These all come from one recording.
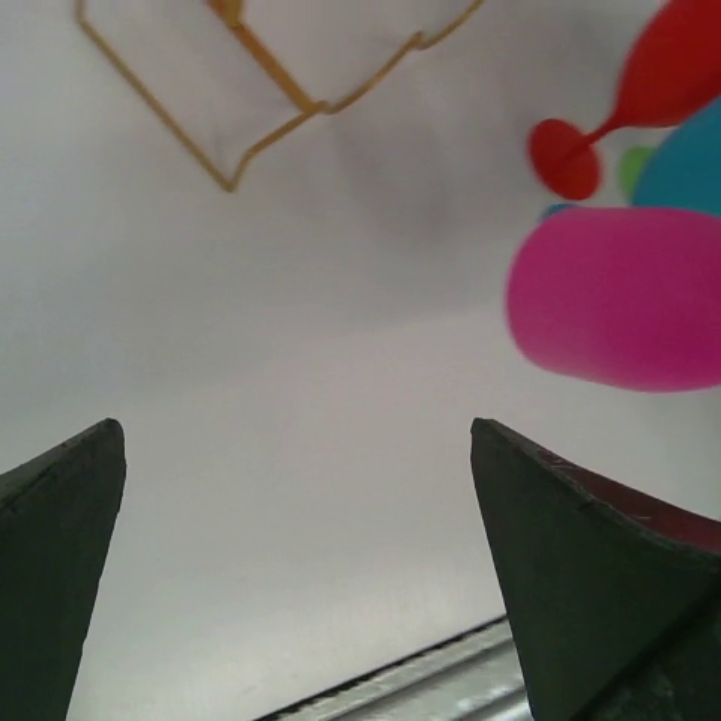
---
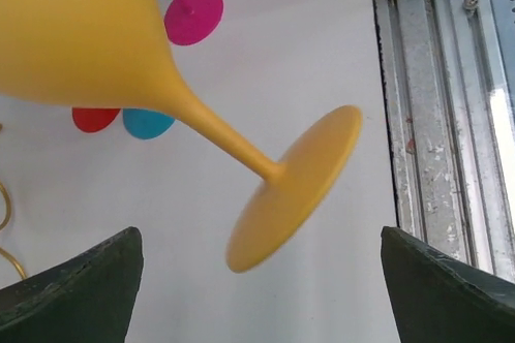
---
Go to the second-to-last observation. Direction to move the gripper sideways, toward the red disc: right.
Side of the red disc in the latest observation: left.
